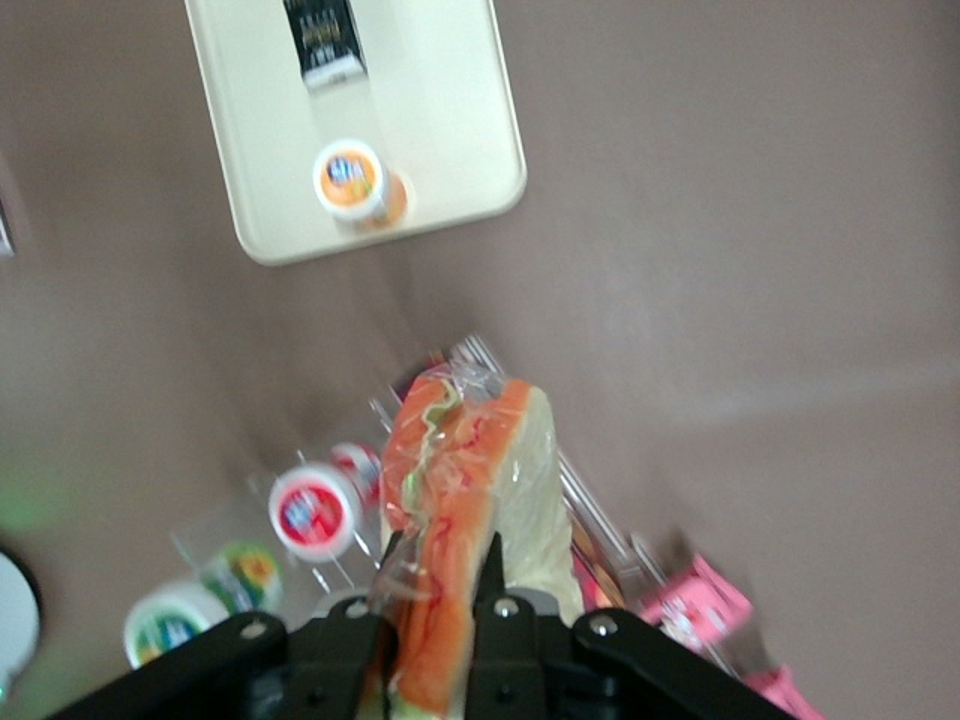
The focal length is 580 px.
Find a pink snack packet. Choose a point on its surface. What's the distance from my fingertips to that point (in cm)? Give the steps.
Where the fingertips would meet: pixel (450, 559), depth ≈ 15.5 cm
Pink snack packet: pixel (698, 608), depth ≈ 44.7 cm
Forward = object depth - fingertip depth = 44.7 - 15.5 = 29.2 cm
Right of the fingertips ≈ 17.5 cm
Down from the fingertips ≈ 13.9 cm
Straight-line distance = √(forward² + right² + down²) = √(29.2² + 17.5² + 13.9²) = 36.8 cm
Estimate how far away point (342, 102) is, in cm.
50.9
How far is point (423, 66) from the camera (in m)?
0.499
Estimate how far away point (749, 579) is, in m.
0.508
